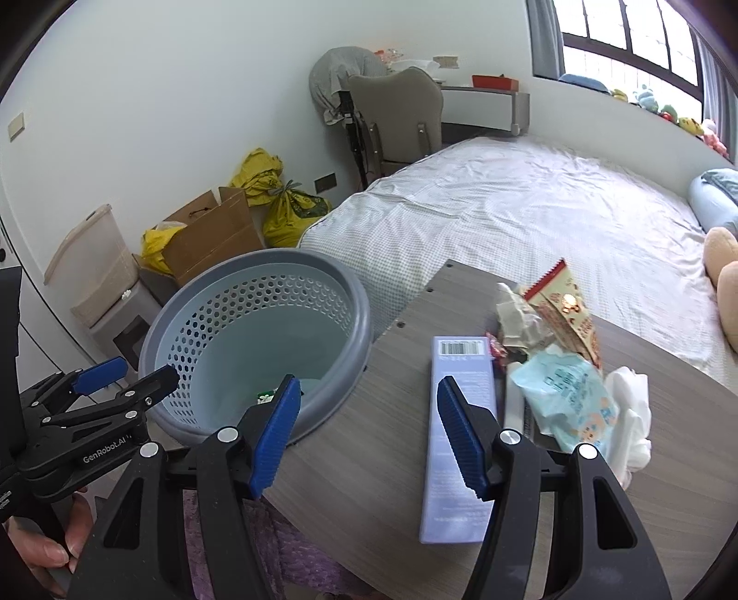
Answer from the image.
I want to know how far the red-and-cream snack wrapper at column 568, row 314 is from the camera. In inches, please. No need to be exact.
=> Roughly 7 inches.
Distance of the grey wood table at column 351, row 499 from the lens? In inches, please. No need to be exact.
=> Roughly 6 inches.
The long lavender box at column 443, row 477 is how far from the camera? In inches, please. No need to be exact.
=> Roughly 5 inches.
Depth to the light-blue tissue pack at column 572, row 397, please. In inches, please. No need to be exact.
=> Roughly 6 inches.
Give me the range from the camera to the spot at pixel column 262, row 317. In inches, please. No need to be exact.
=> Roughly 16 inches.
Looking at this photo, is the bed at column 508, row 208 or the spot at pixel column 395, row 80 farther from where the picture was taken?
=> The spot at pixel column 395, row 80.
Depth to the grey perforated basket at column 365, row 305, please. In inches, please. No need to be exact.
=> Roughly 10 inches.
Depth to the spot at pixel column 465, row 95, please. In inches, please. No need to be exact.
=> Roughly 38 inches.
